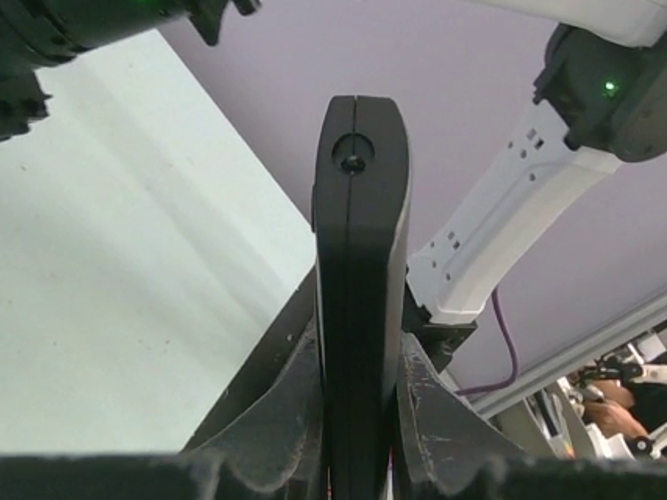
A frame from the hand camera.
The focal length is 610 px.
Estimate the distance from the camera to the point at x=406, y=102.
Options: 79.9 cm | 41.3 cm
79.9 cm
Please estimate how far the point at x=481, y=82 lies from the point at x=488, y=339.
Options: 20.8 cm | 11.9 cm | 36.2 cm
36.2 cm
Of the point at x=107, y=55 and the point at x=481, y=82, which lies nearer to the camera?
Options: the point at x=107, y=55 | the point at x=481, y=82
the point at x=107, y=55
